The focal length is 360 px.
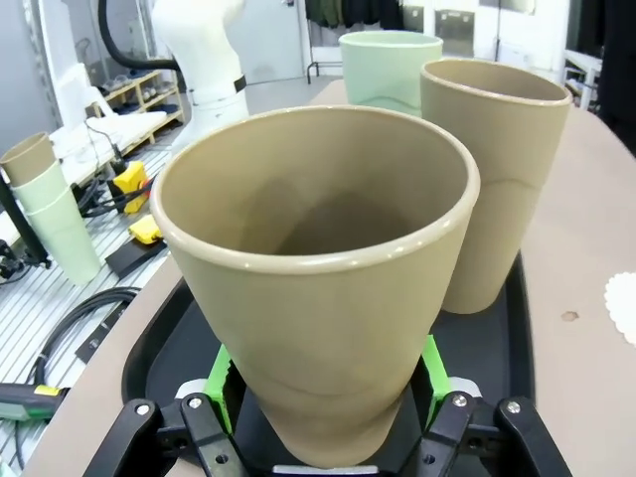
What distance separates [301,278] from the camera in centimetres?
6.1

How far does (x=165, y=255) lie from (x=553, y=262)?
0.534m

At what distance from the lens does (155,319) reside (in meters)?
0.244

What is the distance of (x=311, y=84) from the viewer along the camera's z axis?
366.5 cm

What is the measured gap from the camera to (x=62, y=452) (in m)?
0.173

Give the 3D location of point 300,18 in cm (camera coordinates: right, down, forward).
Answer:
(-21.0, -248.4, 334.6)

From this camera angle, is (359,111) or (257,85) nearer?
(359,111)

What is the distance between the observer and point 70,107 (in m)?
0.634

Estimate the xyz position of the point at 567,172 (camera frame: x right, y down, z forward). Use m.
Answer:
(0.326, -0.099, 0.388)

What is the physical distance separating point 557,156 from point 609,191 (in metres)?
0.096

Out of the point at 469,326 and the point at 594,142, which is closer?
the point at 469,326

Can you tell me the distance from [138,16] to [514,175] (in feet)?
12.416

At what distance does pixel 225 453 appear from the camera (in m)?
0.081

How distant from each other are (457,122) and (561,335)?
0.590 feet

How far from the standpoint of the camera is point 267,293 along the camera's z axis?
0.064 meters

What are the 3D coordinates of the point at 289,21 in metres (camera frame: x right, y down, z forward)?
(-0.332, -2.479, 3.392)

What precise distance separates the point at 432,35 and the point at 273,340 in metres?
3.989

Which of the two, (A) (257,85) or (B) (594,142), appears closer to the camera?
(B) (594,142)

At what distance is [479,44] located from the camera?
10.023ft

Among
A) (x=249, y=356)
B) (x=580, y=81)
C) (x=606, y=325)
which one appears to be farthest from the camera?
(x=580, y=81)

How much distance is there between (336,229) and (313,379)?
0.065m

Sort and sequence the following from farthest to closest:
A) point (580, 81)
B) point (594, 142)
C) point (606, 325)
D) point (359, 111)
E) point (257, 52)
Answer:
point (257, 52) → point (580, 81) → point (594, 142) → point (606, 325) → point (359, 111)

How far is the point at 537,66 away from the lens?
296.8 centimetres
